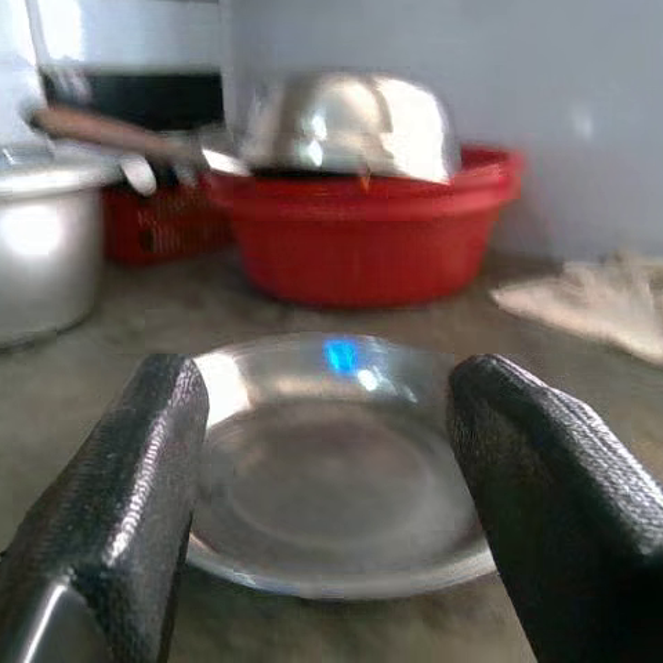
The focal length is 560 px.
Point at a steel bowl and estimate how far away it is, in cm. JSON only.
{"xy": [337, 123], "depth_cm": 43.8}
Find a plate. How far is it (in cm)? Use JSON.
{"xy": [334, 496], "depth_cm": 24.3}
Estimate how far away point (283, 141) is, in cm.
44.8
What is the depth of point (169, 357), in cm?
9.4
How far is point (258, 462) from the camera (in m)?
0.268
